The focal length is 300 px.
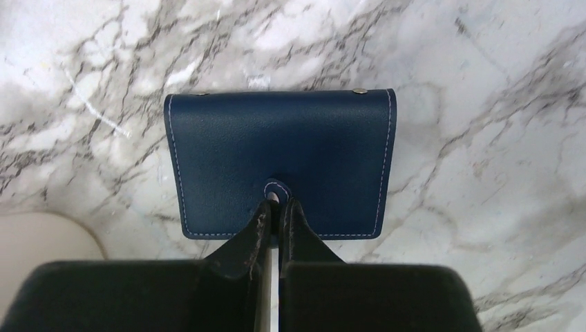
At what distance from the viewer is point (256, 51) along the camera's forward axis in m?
0.141

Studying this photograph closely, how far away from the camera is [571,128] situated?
0.156m

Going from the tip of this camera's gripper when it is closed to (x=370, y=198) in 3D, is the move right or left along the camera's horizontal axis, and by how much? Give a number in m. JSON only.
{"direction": "right", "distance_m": 0.044}

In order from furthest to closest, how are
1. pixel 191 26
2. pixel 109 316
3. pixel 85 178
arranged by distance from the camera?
pixel 85 178, pixel 191 26, pixel 109 316

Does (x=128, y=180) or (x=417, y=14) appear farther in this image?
(x=128, y=180)

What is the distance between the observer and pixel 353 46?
141 mm

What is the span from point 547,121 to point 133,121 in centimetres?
21.3

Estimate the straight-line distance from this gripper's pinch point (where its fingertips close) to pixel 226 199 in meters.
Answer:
0.028

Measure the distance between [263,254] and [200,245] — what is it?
0.334 ft

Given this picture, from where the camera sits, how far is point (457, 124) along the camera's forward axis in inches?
6.06

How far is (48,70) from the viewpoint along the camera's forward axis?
0.141 meters

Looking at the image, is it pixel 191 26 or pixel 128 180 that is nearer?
pixel 191 26

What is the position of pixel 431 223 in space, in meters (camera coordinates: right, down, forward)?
(0.078, 0.031, 0.172)

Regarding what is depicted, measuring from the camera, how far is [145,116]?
14.9cm

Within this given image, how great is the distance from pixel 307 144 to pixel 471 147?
0.296 ft

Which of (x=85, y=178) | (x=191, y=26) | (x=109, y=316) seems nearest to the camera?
(x=109, y=316)

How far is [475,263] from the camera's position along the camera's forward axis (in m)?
0.181

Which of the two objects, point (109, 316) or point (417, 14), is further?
point (417, 14)

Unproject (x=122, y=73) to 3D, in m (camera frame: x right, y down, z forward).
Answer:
(-0.083, -0.046, 0.142)

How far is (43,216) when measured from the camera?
15.1cm

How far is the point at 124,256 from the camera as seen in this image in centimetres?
17.3

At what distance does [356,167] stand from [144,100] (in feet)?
0.357

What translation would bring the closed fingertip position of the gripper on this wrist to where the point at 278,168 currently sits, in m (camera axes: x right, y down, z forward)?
(-0.001, -0.019, -0.005)

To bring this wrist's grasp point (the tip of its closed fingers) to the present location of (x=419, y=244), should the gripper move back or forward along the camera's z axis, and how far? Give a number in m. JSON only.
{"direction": "forward", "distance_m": 0.027}

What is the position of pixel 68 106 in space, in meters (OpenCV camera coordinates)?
(-0.112, -0.031, 0.146)

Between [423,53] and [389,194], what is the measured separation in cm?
7.3
